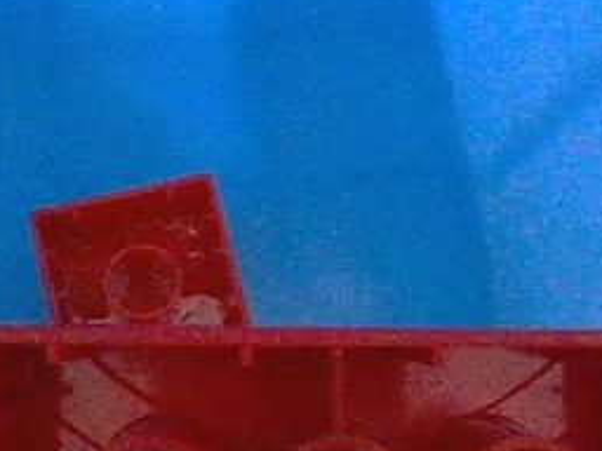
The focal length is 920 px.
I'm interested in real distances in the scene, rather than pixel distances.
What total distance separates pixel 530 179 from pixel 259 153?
54 millimetres

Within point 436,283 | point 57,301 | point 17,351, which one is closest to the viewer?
point 17,351

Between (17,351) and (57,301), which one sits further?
(57,301)

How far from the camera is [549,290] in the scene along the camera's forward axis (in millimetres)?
166

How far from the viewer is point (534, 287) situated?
0.561 feet

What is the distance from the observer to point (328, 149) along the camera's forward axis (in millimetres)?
190

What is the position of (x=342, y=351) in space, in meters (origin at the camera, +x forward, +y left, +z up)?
(0.084, -0.004, -0.012)

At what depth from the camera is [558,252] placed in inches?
6.39

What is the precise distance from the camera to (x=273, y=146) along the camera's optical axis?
0.188 meters

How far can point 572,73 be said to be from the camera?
0.152m

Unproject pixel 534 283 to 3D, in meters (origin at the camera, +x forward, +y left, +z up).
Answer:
(0.171, -0.044, -0.011)

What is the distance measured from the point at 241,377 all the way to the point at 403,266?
0.338 ft

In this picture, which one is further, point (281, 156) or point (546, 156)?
point (281, 156)

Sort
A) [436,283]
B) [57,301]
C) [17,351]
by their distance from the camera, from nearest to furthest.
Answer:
[17,351], [57,301], [436,283]

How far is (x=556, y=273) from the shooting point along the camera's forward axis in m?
0.164

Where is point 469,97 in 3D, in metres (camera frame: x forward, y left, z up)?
(0.189, -0.035, 0.026)

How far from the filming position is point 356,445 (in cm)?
7.7

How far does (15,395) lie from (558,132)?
10.8 cm

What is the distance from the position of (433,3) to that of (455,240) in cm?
5.3

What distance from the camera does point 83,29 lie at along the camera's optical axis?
0.189 meters

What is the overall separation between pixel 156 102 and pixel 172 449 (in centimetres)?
11.9
